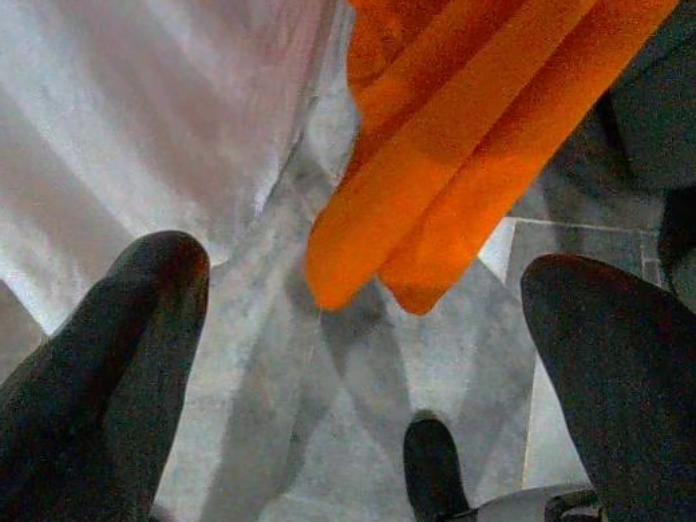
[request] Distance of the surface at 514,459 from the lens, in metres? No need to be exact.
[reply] Somewhere near 0.69m.
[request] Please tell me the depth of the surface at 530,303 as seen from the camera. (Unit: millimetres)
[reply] Looks like 103mm.
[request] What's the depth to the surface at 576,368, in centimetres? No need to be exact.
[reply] The depth is 9cm.
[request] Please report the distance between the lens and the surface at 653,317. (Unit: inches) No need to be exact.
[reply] About 3in.
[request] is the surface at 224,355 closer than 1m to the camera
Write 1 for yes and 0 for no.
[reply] 1
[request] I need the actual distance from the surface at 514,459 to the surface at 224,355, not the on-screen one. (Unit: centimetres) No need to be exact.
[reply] Roughly 38cm in a straight line.
